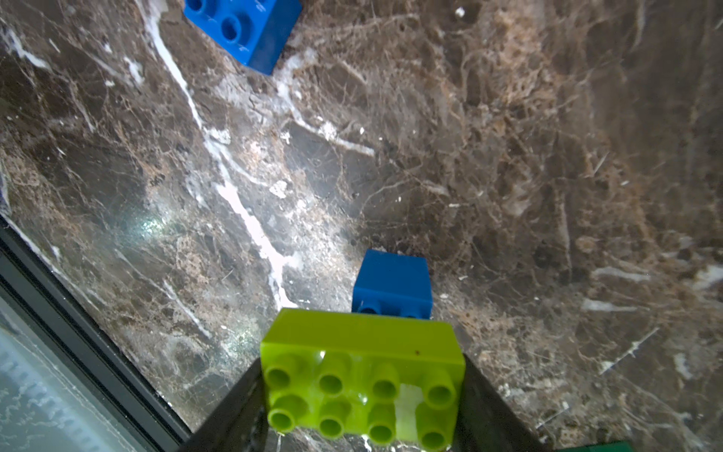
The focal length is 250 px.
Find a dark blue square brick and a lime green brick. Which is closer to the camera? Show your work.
Dark blue square brick: at (392, 286), depth ≈ 10.5 cm
Lime green brick: at (362, 374), depth ≈ 7.4 cm
Comparison: 7.4 < 10.5
Answer: lime green brick
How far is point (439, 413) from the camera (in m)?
0.07
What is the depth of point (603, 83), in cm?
10.1
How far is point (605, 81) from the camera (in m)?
0.10
